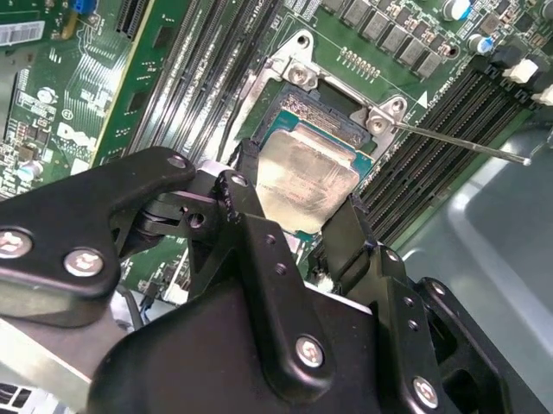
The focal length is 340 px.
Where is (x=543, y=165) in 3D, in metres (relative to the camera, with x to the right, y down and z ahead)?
(0.128, -0.019, 0.161)

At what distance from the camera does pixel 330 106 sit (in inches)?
6.57

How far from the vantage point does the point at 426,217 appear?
0.203 meters

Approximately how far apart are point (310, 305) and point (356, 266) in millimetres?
56

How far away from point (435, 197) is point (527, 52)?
8.0cm

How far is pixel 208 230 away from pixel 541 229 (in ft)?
0.472

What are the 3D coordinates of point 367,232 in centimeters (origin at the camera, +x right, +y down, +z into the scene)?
(3.5, 1.0, 13.1)

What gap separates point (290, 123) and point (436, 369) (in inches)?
3.75

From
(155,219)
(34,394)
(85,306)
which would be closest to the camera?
(85,306)

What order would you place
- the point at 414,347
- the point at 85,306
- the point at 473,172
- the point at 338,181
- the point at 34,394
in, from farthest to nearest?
the point at 34,394 → the point at 473,172 → the point at 338,181 → the point at 414,347 → the point at 85,306

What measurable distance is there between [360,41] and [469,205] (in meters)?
0.107

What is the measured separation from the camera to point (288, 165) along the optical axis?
140 mm

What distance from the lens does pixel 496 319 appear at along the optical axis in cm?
14.6

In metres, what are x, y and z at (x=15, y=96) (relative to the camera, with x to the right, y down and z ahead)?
(-0.125, -0.053, 0.164)

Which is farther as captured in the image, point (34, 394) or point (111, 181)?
point (34, 394)

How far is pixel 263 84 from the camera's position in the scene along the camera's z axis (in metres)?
0.161

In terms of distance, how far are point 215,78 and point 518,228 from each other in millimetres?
158

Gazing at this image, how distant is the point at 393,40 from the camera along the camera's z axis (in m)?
0.146

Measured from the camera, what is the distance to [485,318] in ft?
0.494

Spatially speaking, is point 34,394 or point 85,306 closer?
point 85,306

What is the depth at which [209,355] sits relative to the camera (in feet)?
0.194

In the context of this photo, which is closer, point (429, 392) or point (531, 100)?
point (429, 392)

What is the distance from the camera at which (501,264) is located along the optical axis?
0.512 ft
